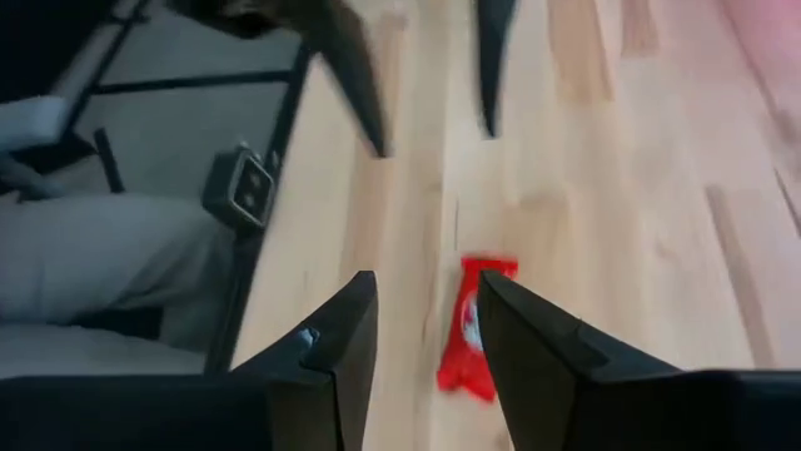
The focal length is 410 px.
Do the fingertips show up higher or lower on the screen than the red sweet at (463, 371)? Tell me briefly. The fingertips are higher in the image.
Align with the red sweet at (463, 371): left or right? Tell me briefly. Right, as far as I can tell.
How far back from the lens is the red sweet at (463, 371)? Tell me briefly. Maybe 23.4 cm.
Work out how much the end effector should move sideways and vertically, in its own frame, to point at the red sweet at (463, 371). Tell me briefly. You'd move 2.7 cm to the right and 10.6 cm down.
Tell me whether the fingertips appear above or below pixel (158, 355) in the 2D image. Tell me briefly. In the 2D image, the fingertips are above pixel (158, 355).
